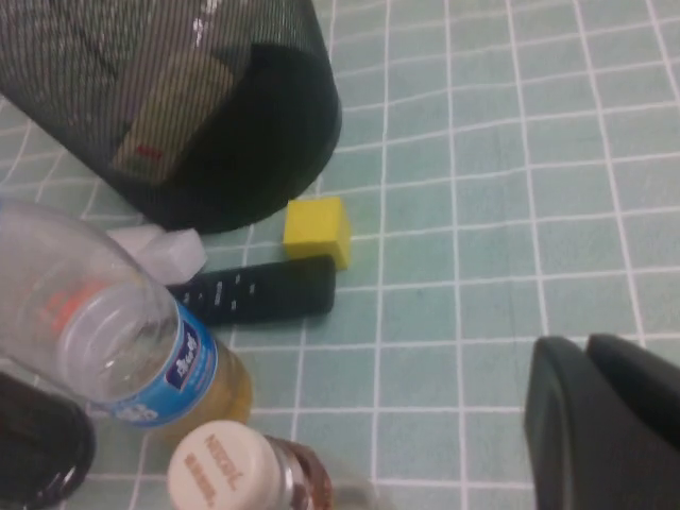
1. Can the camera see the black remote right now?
Yes
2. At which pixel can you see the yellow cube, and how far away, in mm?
(317,230), 422 millimetres
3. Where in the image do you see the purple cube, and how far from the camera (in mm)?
I can't spot any purple cube.
